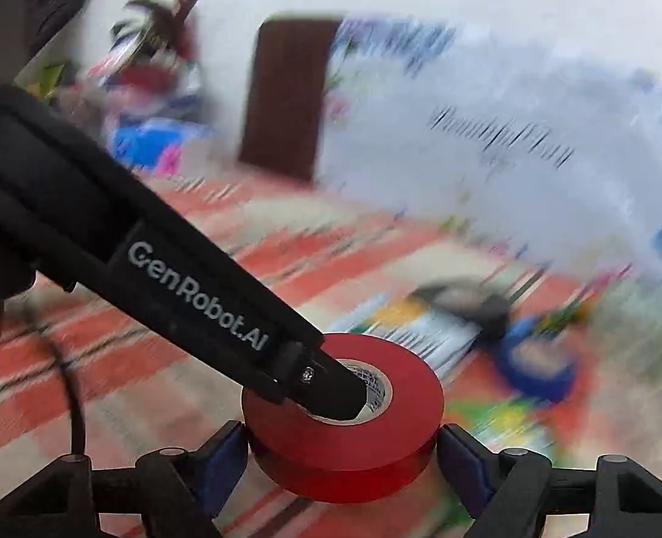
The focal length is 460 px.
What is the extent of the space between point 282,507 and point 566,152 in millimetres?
443

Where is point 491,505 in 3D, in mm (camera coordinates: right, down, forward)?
(28, 41, 68)

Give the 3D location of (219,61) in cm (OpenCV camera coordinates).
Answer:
(-19.1, -36.0, 70.9)

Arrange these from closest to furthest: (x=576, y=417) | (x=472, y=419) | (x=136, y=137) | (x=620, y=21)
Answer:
(x=472, y=419) < (x=576, y=417) < (x=620, y=21) < (x=136, y=137)

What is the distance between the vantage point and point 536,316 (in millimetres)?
335

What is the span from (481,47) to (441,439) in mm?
477

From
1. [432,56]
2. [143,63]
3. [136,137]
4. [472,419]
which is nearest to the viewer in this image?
[472,419]

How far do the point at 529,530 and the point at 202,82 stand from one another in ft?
2.69

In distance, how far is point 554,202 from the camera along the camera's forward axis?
45.4cm

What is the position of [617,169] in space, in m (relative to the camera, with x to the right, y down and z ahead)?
(0.299, -0.114, 0.404)

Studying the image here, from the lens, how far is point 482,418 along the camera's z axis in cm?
20.2

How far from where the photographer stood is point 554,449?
8.26 inches

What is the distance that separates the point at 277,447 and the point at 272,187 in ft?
1.66

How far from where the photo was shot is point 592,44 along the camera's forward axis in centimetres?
39.8

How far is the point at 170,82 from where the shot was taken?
0.67 m

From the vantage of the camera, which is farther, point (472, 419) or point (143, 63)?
point (143, 63)

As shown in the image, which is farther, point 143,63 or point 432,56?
point 143,63

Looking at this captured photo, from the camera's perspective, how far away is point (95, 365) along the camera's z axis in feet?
0.75

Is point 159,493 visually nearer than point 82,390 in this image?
Yes

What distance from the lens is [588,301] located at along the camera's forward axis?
1.178 ft

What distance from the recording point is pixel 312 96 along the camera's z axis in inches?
23.77

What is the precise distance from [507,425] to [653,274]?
0.34m

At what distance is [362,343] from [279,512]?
8.3cm
